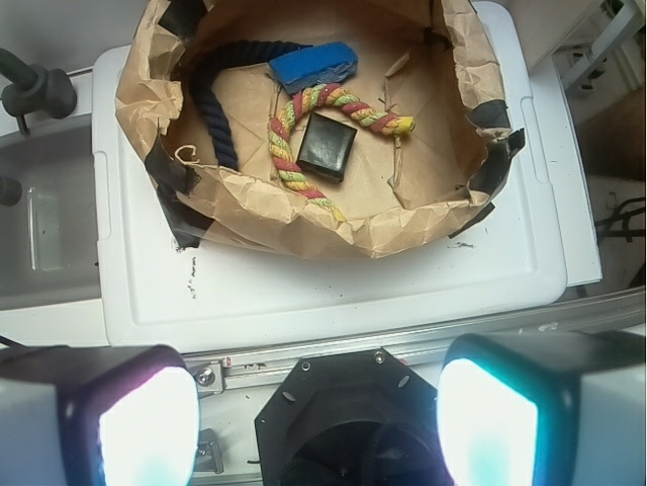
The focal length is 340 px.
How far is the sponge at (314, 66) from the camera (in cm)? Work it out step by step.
Real size ≈ 7.5 cm
Endpoints: (275, 77), (356, 55)
Size in pixels = √((356 - 275)² + (77 - 55)²) = 84 px
Depth = focal length × real size / size in pixels = 340 × 7.5 / 84 = 30.4 cm
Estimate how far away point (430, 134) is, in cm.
30.0
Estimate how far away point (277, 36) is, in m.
0.304
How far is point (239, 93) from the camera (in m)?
0.307
